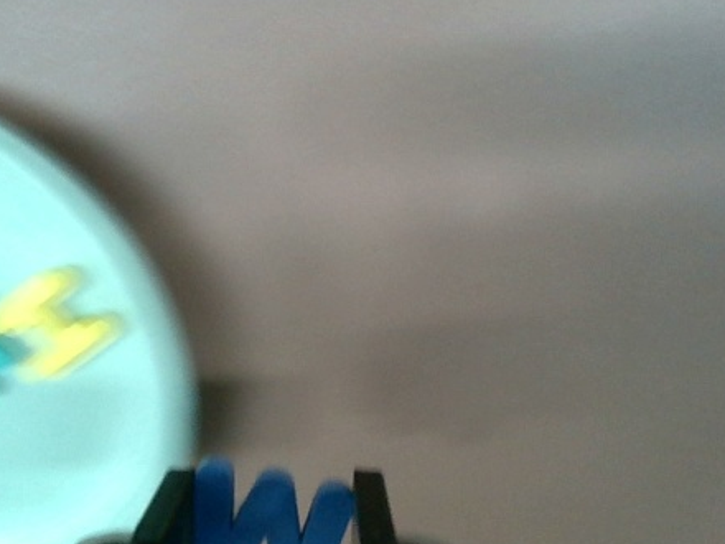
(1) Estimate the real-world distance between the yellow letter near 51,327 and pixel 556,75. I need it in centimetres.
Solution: Straight line: 17.7 centimetres.
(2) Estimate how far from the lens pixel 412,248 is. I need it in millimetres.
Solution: Somewhere near 211 millimetres.
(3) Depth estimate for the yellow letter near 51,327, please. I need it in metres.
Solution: 0.200 metres.
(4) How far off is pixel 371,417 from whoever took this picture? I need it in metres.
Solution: Looks like 0.229 metres.
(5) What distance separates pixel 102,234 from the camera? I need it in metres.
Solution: Depth: 0.192 metres.
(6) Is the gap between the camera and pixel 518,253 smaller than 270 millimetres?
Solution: yes
